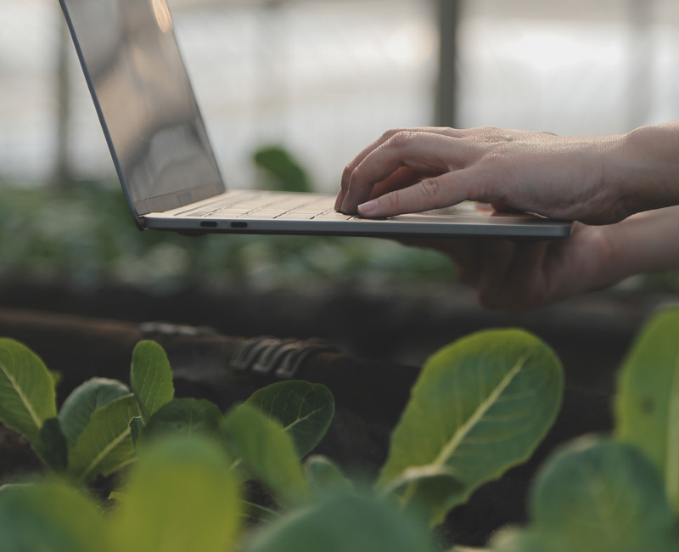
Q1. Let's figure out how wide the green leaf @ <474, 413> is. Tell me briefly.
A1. Width-wise, the green leaf @ <474, 413> comes in at 0.067 meters.

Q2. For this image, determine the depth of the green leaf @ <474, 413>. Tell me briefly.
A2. The z-distance from the camera to the green leaf @ <474, 413> is 0.475 meters.

